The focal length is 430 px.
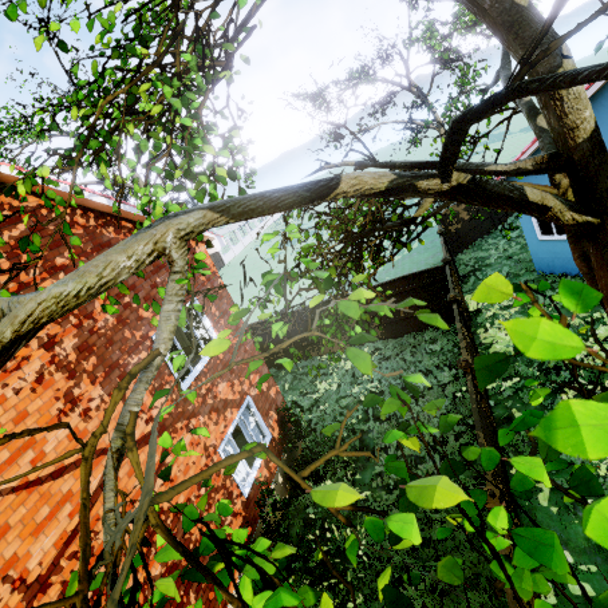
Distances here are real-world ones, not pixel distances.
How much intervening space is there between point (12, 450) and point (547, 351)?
6976 millimetres

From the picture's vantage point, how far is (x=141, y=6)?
358 centimetres

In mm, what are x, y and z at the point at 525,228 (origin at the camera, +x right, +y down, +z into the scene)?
(7991, -2817, 15960)

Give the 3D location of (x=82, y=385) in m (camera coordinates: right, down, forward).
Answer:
(-3.70, 1.33, 7.03)

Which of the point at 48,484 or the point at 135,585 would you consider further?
the point at 48,484

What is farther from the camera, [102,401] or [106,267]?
[102,401]

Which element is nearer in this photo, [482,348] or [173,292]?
[173,292]

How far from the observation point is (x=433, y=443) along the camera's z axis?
11.3m

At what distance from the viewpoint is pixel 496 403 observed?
1178 centimetres

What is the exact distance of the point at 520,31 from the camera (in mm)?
3869

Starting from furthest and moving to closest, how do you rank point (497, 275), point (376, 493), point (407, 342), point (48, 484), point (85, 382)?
point (407, 342) > point (376, 493) > point (85, 382) > point (48, 484) > point (497, 275)

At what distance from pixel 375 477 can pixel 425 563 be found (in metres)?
2.56

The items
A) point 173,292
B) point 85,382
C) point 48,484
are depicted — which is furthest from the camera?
point 85,382

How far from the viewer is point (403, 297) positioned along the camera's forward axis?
1600cm

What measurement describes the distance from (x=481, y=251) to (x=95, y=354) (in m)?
18.4

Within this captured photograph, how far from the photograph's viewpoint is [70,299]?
2201 mm

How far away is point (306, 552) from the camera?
944 centimetres

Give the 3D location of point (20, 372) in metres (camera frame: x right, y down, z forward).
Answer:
(-4.17, 1.00, 6.14)

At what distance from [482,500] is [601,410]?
110 centimetres

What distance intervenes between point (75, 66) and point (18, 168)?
3413mm

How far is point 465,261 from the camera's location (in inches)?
803

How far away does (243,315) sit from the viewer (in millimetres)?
1840

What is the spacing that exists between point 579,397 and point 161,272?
10.3 m
